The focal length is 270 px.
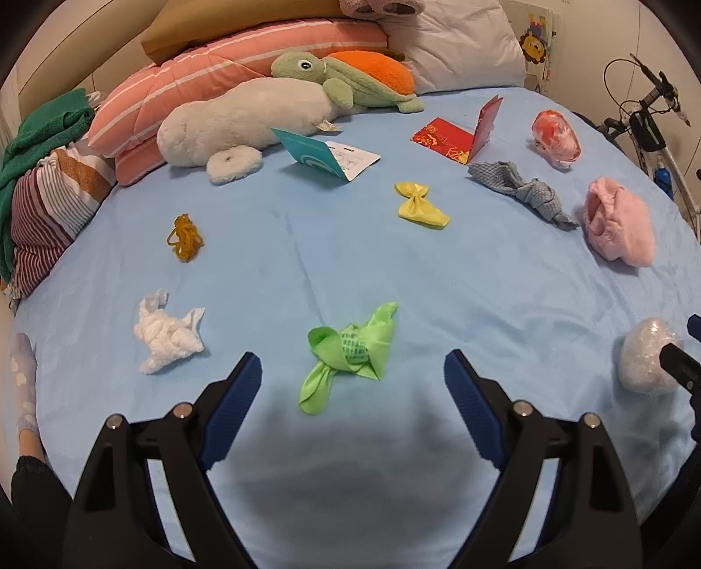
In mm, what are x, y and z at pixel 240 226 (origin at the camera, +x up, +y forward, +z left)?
(61, 259, 116)

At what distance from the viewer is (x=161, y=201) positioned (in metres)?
0.319

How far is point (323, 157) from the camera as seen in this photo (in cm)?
25.2

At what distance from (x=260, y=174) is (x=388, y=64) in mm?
283

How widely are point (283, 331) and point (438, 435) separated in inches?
5.14

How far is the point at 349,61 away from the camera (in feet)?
1.052

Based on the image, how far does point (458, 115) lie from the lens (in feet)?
1.232

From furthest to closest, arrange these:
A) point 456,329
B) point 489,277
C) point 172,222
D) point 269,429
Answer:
point 172,222, point 489,277, point 456,329, point 269,429

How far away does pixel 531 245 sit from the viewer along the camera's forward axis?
218 millimetres

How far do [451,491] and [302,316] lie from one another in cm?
16.3

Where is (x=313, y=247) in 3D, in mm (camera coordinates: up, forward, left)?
(33, 233, 34)

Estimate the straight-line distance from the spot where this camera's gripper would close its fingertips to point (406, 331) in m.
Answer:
0.067

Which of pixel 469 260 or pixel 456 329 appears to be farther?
pixel 469 260

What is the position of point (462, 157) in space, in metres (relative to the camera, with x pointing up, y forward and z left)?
(0.164, 0.298, -0.141)

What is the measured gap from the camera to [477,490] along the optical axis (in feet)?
0.389

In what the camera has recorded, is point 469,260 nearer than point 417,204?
Yes

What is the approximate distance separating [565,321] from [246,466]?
268 mm

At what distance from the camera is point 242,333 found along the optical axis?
0.637 feet

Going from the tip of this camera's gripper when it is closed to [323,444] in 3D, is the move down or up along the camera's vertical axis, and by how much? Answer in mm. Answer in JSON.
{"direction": "down", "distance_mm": 66}

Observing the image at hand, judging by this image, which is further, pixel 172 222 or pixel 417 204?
pixel 172 222

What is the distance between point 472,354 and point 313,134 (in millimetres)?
359

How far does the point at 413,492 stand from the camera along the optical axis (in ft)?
0.410

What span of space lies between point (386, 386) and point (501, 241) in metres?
0.169

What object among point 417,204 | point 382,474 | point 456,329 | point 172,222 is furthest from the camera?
point 172,222

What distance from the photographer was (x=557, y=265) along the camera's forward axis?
20.3 centimetres

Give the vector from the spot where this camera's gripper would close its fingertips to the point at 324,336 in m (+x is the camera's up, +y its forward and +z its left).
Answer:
(0.003, 0.033, 0.017)

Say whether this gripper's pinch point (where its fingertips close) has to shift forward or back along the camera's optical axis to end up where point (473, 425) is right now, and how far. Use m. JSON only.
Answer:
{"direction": "back", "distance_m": 0.049}
